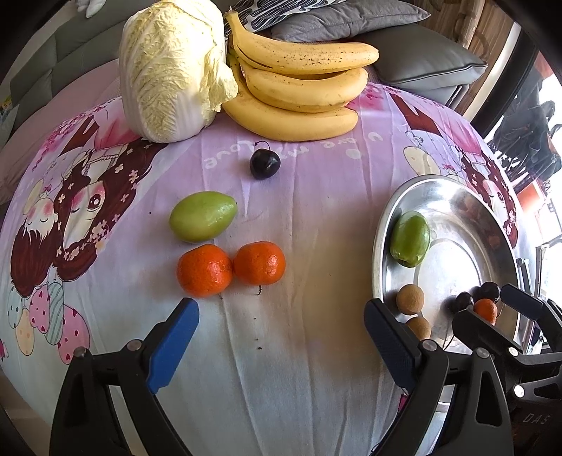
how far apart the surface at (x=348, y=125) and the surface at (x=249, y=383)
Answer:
About 28.5 cm
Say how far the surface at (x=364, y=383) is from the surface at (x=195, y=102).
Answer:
About 28.3 cm
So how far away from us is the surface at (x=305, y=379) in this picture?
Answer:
About 13.3 cm
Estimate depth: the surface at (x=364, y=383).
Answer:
About 13.1 cm
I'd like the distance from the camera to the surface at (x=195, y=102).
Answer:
About 16.0 cm
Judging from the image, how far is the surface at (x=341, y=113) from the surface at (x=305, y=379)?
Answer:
About 27.3 cm
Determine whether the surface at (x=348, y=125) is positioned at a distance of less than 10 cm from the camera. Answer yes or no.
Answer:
No
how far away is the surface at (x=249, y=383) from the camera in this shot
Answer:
About 13.0 cm
